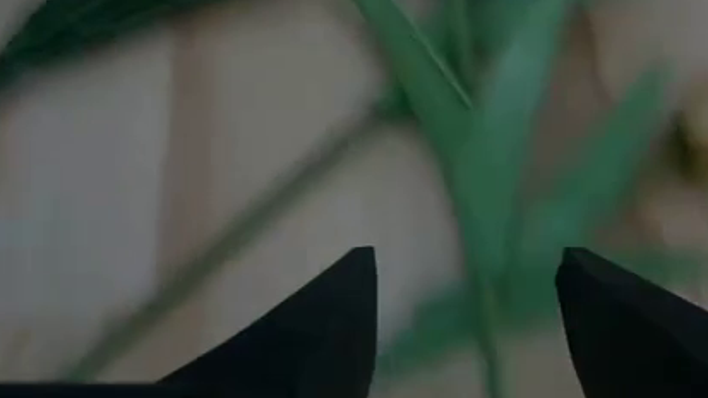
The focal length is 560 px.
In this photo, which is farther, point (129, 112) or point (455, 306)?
point (129, 112)

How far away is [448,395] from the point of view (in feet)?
0.464

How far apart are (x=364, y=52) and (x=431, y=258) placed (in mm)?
69

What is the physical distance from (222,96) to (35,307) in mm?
75

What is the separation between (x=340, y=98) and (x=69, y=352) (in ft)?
0.324

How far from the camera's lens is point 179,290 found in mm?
155

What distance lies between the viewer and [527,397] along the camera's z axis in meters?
0.140

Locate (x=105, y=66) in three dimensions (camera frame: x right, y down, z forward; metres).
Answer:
(-0.076, -0.041, 0.180)

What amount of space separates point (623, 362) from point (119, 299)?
0.127m

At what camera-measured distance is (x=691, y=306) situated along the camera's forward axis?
0.074m

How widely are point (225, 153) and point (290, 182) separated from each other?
2.2cm

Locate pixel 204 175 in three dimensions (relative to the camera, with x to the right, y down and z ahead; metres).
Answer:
(-0.042, -0.007, 0.166)

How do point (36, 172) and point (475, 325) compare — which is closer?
point (475, 325)

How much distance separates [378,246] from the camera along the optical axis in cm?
15.5

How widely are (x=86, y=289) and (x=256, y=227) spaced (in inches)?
1.83

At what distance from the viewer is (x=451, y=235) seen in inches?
6.08

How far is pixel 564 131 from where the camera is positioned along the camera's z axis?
0.532 feet

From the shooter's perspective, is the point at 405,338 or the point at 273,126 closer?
the point at 405,338

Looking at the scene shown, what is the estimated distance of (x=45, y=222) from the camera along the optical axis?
0.165 m

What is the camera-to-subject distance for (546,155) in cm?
16.0

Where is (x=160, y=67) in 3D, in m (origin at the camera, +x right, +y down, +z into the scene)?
(-0.059, -0.041, 0.179)
